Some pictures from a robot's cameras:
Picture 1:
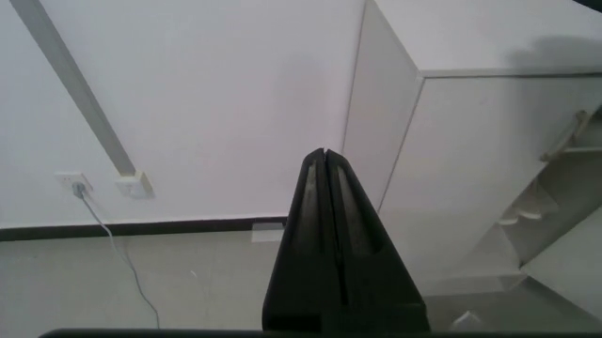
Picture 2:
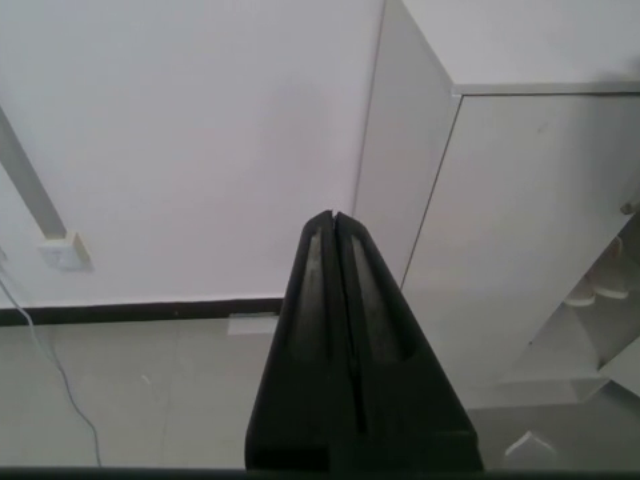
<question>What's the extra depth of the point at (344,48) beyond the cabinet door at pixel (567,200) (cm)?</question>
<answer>14.3</answer>
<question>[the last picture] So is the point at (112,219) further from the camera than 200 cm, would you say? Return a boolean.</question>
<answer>false</answer>
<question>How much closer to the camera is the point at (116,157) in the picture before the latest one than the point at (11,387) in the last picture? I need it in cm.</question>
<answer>16.9</answer>
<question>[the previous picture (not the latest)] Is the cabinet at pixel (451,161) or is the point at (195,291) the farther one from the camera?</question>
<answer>point at (195,291)</answer>
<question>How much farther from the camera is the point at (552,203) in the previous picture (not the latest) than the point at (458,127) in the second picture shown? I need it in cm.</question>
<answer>37.9</answer>
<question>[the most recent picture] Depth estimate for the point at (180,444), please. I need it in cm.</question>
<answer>90.1</answer>
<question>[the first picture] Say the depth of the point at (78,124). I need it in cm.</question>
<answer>71.0</answer>
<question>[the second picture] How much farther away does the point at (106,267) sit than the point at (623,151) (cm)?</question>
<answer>47.9</answer>
